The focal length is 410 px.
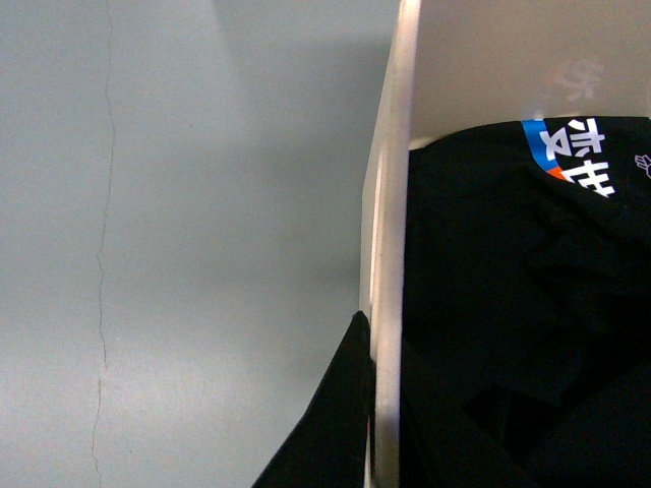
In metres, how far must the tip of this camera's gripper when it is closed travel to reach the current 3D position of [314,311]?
0.196

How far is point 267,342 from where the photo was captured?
29.4cm

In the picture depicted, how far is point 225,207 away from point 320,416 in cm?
26.2

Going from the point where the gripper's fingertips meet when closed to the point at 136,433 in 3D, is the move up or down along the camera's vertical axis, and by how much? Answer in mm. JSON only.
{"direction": "down", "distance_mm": 107}

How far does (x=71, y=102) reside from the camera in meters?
0.323

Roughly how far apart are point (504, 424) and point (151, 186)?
0.942 feet

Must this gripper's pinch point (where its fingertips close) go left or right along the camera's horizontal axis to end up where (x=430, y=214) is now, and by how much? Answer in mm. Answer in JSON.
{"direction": "right", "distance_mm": 53}

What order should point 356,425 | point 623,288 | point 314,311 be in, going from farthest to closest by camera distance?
point 314,311 → point 623,288 → point 356,425

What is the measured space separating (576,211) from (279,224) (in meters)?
0.195

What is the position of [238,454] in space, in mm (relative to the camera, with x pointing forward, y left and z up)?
(281, 60, -143)

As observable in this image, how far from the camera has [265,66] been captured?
326 mm

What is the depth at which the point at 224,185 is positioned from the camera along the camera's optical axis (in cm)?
31.2

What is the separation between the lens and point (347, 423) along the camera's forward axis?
0.209 feet

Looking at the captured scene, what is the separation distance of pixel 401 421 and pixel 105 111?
346mm

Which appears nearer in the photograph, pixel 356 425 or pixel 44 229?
pixel 356 425

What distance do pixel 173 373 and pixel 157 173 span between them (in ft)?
0.498

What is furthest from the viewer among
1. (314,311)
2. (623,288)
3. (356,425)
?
(314,311)

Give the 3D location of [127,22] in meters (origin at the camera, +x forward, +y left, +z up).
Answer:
(0.332, 0.163, 0.188)

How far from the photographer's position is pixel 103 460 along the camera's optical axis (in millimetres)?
277

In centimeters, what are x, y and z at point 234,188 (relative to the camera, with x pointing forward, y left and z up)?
(31.2, 7.0, 4.7)

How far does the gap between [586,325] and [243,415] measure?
225 mm

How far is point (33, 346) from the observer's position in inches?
11.51

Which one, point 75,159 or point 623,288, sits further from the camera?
point 75,159

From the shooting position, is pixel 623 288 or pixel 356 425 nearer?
pixel 356 425

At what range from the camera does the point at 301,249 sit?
0.998ft

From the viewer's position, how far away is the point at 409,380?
73 millimetres

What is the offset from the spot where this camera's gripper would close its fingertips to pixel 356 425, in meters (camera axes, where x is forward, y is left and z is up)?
(-0.038, 0.004, -0.006)
